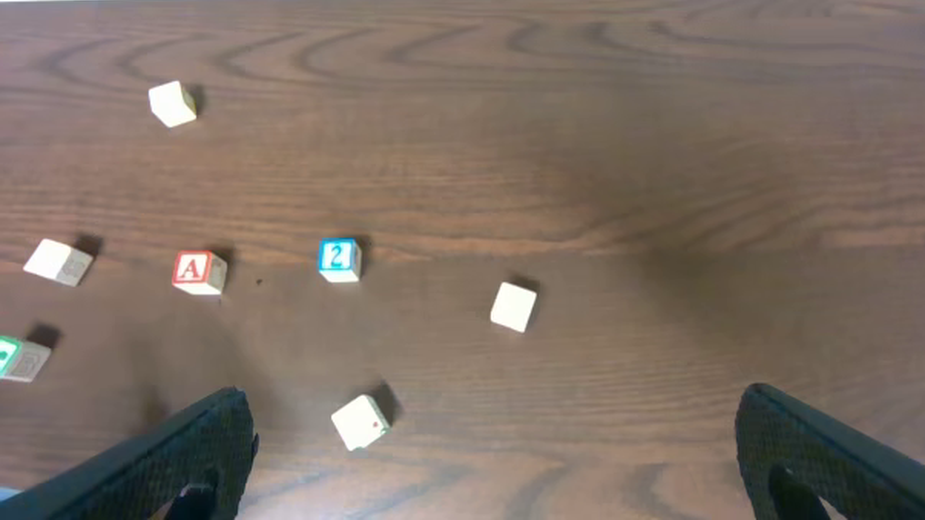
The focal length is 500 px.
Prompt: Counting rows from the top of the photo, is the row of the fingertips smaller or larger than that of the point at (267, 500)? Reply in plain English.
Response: The row number is smaller for the fingertips.

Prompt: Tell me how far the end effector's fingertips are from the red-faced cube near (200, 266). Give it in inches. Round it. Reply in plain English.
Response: It's 17 inches.

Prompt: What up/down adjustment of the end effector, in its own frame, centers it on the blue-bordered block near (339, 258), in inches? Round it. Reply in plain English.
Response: The gripper should go 5 inches down.

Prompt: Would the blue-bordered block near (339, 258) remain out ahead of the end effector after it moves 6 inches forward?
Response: Yes.

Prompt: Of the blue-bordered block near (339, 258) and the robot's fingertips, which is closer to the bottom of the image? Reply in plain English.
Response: The robot's fingertips are closer to the bottom edge than the blue-bordered block near (339, 258).

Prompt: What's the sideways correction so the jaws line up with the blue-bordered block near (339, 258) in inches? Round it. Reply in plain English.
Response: From here, 5 inches to the left.

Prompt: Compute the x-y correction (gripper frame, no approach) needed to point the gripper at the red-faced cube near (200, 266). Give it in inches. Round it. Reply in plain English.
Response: It's 10 inches to the left and 5 inches down.

